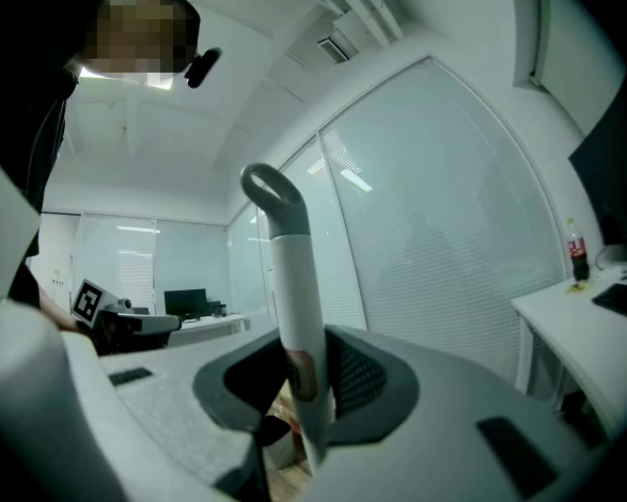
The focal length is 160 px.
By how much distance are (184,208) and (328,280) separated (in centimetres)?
262.7

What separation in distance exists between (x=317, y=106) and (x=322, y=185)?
89.7cm

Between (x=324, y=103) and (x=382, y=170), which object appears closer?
(x=382, y=170)

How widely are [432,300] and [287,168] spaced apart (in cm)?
165.2

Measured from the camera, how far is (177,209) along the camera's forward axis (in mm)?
2128

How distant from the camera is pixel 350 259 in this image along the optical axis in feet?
3.442

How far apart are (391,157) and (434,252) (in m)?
0.619

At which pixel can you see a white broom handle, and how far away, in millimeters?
(292,285), 81 millimeters

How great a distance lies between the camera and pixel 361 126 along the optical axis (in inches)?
38.48

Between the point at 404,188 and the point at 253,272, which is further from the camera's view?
the point at 253,272

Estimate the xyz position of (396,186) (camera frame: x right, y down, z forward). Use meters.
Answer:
(0.487, -0.378, 0.842)

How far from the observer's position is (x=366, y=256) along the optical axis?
976 mm

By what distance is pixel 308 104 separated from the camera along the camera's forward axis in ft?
4.429

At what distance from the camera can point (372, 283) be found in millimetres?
945

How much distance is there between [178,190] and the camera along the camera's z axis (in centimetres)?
217.8

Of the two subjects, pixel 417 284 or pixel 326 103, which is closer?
pixel 417 284

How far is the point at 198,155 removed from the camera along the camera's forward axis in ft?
7.503

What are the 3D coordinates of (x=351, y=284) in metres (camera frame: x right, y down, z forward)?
(0.255, 0.224, 1.043)
